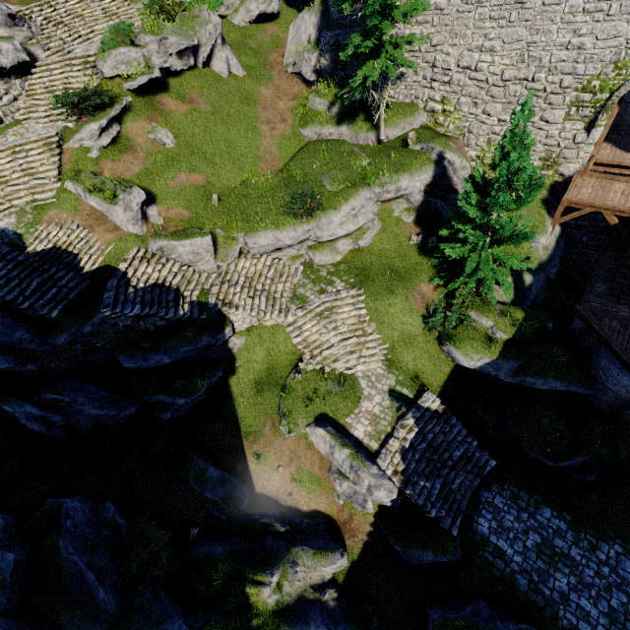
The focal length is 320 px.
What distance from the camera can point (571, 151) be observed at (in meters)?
15.5

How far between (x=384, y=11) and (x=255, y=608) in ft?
77.8

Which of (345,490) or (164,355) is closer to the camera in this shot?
(345,490)

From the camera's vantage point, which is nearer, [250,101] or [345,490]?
[345,490]

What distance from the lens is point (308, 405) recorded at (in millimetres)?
14305

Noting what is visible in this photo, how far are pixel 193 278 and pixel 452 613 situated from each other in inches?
661

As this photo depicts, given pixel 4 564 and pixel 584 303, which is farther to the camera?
pixel 584 303

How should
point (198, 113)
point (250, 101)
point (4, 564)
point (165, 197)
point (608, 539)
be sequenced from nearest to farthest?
point (4, 564) < point (608, 539) < point (165, 197) < point (198, 113) < point (250, 101)

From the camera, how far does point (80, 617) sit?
28.8 feet

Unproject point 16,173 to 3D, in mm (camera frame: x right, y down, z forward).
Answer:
(-14486, -6849, 15273)

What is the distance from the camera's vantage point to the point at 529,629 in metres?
10.4

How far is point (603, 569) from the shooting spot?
11.5 meters

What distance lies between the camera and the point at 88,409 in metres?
13.4

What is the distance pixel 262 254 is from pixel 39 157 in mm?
11363

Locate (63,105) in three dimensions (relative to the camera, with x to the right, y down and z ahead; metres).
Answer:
(-11.93, -9.92, 14.94)

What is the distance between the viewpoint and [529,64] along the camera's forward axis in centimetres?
1452

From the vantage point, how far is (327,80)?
64.3ft

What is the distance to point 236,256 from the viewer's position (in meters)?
16.0

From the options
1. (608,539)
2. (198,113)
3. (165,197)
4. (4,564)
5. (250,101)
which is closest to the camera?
(4,564)

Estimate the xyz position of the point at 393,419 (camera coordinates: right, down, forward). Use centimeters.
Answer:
(340, 455, 1367)

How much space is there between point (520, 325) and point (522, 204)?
18.1ft

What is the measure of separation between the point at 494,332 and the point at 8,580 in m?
18.8

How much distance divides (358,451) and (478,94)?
1822cm
